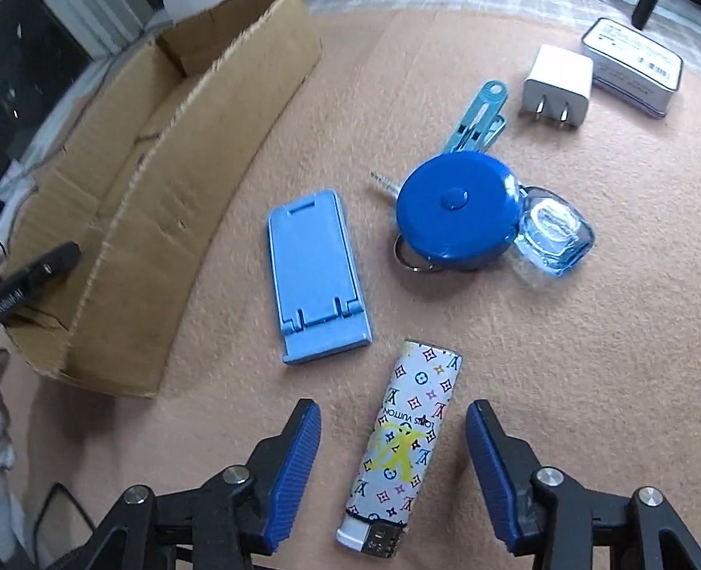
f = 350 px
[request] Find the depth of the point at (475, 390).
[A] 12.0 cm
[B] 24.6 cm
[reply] A
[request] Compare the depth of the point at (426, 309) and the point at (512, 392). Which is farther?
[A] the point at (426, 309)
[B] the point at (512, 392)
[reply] A
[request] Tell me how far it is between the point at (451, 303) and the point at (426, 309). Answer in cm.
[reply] 1.0 cm
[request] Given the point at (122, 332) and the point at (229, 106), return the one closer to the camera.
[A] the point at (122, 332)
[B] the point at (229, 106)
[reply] A
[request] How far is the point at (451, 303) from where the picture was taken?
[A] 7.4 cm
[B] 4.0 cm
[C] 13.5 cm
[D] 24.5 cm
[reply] C
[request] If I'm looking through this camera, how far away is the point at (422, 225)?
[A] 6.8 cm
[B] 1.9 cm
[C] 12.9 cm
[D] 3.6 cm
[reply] C
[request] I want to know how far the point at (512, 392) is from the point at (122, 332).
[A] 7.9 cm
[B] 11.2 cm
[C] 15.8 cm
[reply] C
